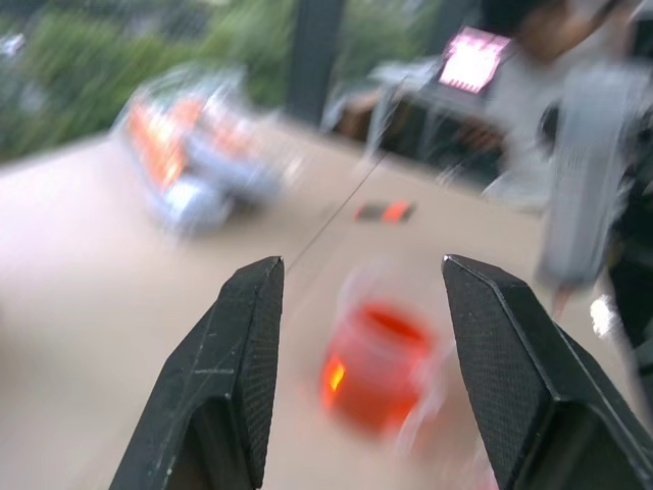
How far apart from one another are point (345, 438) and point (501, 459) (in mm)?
246

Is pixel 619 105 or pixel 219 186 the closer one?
pixel 619 105

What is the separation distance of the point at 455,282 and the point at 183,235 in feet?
1.26

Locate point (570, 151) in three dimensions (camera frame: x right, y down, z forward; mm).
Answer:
(128, -51, 214)

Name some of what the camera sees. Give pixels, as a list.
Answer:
- cup [375, 363]

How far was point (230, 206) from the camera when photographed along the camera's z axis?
0.48 meters

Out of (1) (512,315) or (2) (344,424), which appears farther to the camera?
(2) (344,424)

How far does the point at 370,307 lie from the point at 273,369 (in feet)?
0.81

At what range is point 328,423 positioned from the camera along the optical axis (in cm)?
29.9

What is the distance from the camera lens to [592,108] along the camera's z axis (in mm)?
202

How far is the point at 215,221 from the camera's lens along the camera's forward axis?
468mm

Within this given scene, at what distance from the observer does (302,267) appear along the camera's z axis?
0.45 meters

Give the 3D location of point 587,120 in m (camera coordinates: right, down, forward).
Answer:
(0.132, -0.065, 0.205)

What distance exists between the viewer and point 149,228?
0.42 meters

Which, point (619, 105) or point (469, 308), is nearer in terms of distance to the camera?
point (469, 308)

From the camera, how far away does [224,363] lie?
6.2 centimetres

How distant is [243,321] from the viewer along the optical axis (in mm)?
69

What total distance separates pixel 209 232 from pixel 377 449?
0.28 m
